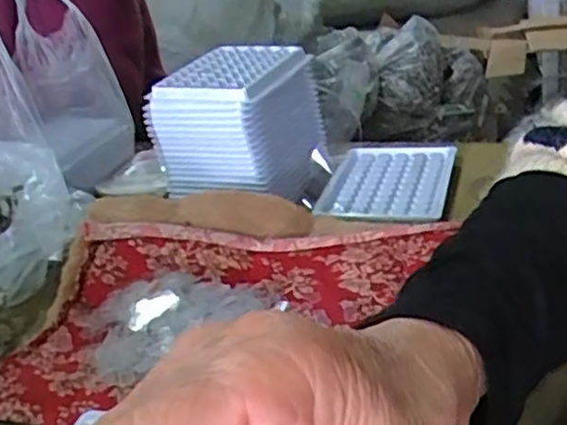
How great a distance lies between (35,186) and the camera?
1.636ft

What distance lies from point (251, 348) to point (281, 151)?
438mm

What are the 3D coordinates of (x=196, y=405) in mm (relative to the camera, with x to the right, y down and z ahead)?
(-17, 39, 140)

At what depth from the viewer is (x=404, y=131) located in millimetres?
1744

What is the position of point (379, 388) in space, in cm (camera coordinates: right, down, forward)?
(2.2, 4.1, 16.3)

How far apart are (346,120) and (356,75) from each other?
154 millimetres

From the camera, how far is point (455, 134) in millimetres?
1798

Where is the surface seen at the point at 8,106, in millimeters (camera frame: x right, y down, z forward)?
(-246, -95, 624)

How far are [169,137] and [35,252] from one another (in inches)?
5.70

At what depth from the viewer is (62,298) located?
0.464 m

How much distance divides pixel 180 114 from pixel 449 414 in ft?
1.330

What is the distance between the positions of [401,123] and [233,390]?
1632mm

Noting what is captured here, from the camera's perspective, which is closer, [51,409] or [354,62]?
[51,409]

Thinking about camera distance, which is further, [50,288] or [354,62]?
[354,62]

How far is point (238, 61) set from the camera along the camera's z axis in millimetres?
586

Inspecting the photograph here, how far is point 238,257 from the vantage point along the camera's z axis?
0.479 m

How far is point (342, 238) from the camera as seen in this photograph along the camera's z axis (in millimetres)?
480

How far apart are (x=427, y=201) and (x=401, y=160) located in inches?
3.21

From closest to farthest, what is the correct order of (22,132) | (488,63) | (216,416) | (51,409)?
(216,416) < (51,409) < (22,132) < (488,63)

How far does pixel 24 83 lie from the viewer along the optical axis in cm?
62.7

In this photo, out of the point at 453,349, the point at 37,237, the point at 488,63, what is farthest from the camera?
the point at 488,63

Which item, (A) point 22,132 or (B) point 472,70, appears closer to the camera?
(A) point 22,132

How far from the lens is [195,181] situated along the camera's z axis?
0.579m
